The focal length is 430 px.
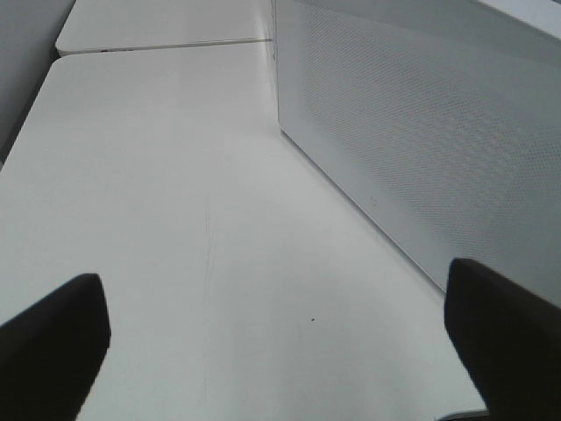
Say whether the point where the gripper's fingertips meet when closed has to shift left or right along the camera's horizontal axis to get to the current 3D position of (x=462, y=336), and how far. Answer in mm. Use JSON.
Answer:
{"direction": "right", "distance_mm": 48}

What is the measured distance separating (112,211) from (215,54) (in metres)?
0.317

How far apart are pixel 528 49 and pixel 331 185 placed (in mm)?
277

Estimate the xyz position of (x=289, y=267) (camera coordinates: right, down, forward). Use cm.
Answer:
(1.0, 7.3, 41.6)

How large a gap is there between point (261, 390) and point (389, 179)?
0.204m

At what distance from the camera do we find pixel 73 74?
647 mm

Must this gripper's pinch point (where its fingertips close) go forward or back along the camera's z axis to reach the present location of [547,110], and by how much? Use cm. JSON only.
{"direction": "forward", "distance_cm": 10.8}

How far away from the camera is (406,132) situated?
13.12 inches

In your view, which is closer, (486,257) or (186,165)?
(486,257)

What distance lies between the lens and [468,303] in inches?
4.30

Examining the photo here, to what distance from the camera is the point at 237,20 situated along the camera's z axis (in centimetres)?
73.7

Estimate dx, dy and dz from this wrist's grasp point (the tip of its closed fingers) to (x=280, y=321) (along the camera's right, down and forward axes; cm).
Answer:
(0.2, 8.2, 25.9)

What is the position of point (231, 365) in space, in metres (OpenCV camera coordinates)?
(-0.039, 0.143, 0.357)

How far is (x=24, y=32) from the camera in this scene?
25.37 inches

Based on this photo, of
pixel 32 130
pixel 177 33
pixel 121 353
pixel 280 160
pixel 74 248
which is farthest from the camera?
pixel 177 33

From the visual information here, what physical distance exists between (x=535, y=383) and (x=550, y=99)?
7.33 inches

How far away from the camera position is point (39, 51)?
67.9cm

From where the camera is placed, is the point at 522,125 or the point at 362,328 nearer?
the point at 522,125

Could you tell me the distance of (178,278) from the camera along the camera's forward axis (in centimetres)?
41.3

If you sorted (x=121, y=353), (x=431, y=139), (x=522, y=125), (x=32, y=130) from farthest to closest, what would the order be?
(x=32, y=130) → (x=121, y=353) → (x=431, y=139) → (x=522, y=125)

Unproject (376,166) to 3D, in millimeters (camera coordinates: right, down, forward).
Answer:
(88, -23, 390)

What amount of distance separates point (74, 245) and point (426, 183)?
0.345 metres

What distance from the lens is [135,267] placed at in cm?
42.3

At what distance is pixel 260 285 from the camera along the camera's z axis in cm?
40.4

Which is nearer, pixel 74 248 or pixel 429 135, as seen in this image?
pixel 429 135

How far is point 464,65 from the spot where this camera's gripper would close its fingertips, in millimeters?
209

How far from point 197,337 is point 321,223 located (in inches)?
6.48
